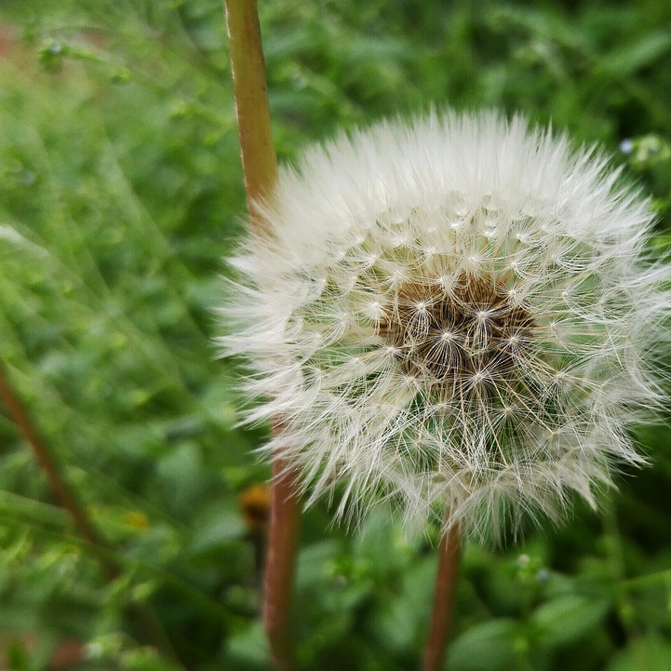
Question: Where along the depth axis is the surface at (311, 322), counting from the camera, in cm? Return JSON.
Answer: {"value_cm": 12.2}

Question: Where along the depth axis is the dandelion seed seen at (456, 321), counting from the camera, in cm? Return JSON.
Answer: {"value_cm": 12.4}

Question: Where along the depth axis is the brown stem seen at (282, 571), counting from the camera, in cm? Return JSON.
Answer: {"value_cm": 12.5}

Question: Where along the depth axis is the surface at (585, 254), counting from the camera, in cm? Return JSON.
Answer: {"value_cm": 12.3}

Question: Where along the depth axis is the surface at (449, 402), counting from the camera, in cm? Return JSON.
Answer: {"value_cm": 11.9}

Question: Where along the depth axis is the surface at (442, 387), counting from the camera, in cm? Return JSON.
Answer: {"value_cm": 12.1}

